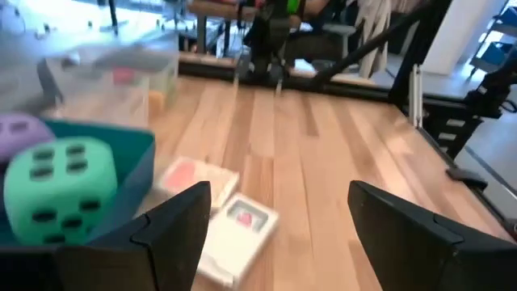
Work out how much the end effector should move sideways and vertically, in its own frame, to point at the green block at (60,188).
Left 0.176 m; down 0.049 m.
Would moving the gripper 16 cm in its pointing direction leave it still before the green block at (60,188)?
Nope.
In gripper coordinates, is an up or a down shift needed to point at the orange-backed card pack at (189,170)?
Down.
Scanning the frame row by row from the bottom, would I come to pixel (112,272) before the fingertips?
Yep.
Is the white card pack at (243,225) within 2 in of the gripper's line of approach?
Nope.
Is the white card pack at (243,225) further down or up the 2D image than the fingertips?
Down.
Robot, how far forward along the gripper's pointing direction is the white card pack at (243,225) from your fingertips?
Around 0.141 m.
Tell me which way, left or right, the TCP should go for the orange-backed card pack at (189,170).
Left.
